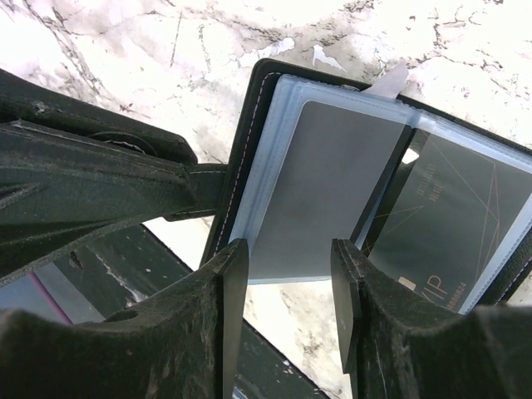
Going by the picture, should the dark card at (457, 195) be shifted right or left to make it less off-centre?
=> left
In the camera view, which side of the dark card at (457, 195), left or right, faces toward the gripper?
=> left
